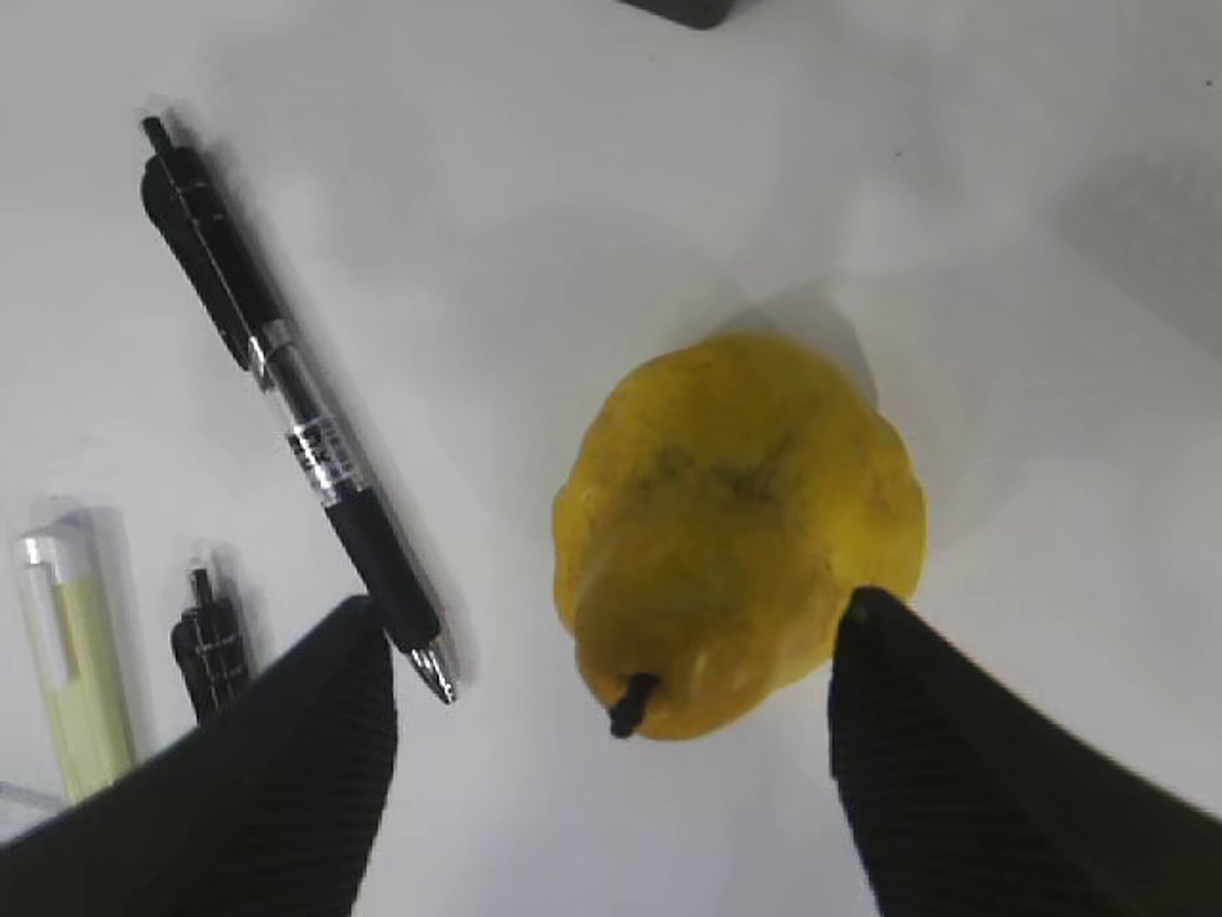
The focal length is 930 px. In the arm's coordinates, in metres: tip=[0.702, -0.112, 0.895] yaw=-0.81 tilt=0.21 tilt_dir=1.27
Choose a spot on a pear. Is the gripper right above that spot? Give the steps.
Pear: pixel (736, 524)
Where the gripper would land: (619, 547)
Gap right in the image: about 0.018 m
Gap up in the image: about 0.003 m
Image right, in the arm's axes = (cos(yaw), sin(yaw)) = (cos(-0.81), sin(-0.81)) = (0.689, -0.724)
Image up, in the arm's axes = (-sin(yaw), cos(yaw)) = (0.724, 0.689)
Move = gap right * image right + gap up * image up = 0.018 * (0.689, -0.724) + 0.003 * (0.724, 0.689) = (0.015, -0.011) m
Target = tip + move = (0.702, -0.112) + (0.015, -0.011) = (0.717, -0.123) m
Distance to move = sqrt(0.015^2 + (-0.011)^2) = 0.019 m
Lined up (within 0.02 m)? 0.019 < 0.02, so yes
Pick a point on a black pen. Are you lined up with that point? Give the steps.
Black pen: pixel (287, 411)
Where the gripper would land: (619, 547)
Gap right in the image: about -0.081 m
Gap up in the image: about 0.005 m
Image right, in the arm's axes = (cos(yaw), sin(yaw)) = (cos(-0.81), sin(-0.81)) = (0.689, -0.724)
Image up, in the arm's axes = (-sin(yaw), cos(yaw)) = (0.724, 0.689)
Move = gap right * image right + gap up * image up = -0.081 * (0.689, -0.724) + 0.005 * (0.724, 0.689) = (-0.052, 0.062) m
Target = tip + move = (0.702, -0.112) + (-0.052, 0.062) = (0.650, -0.050) m
Distance to move = sqrt((-0.052)^2 + 0.062^2) = 0.081 m
Lined up (within 0.02 m)? 0.081 >= 0.02, so no
